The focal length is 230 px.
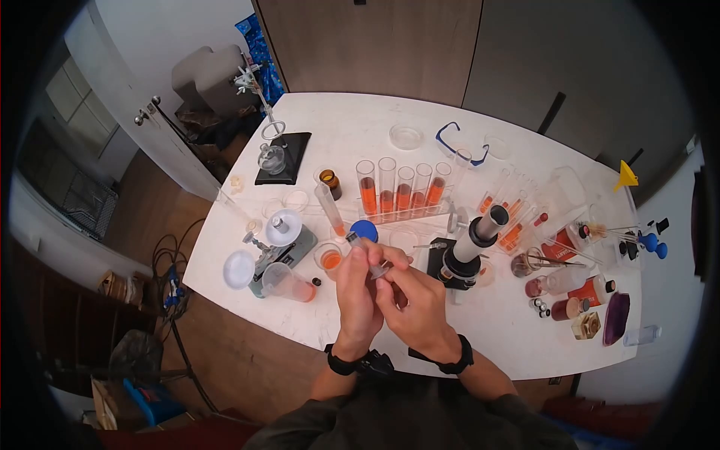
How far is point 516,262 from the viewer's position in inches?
16.92

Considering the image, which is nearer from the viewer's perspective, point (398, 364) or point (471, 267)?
point (471, 267)

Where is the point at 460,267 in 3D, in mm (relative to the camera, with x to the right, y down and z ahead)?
(145, 61, 303)

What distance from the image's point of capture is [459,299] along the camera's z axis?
0.415 m

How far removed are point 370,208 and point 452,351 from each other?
0.315m

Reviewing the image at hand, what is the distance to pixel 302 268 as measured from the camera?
1.539 ft

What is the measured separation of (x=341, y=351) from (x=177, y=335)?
129.0 cm

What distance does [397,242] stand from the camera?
19.29 inches

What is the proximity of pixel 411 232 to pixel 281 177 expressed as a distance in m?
0.374

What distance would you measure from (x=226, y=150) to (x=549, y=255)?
1513mm

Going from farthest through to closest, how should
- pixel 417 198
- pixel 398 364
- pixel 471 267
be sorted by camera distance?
pixel 417 198 > pixel 398 364 > pixel 471 267

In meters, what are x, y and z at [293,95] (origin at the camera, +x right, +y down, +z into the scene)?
(-0.255, -0.501, 0.769)

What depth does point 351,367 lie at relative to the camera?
0.945 ft

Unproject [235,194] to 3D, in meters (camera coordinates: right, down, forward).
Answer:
(-0.360, -0.087, 0.595)

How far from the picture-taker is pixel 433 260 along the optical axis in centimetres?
37.8

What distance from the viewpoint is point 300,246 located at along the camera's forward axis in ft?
1.590

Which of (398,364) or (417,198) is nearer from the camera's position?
(398,364)

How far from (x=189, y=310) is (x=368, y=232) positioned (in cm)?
147.1

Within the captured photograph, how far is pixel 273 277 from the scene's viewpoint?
0.460 m

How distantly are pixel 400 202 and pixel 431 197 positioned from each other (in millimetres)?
70

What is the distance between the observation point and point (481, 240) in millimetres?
238

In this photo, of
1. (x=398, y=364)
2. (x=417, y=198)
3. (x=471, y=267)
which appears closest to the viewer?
(x=471, y=267)
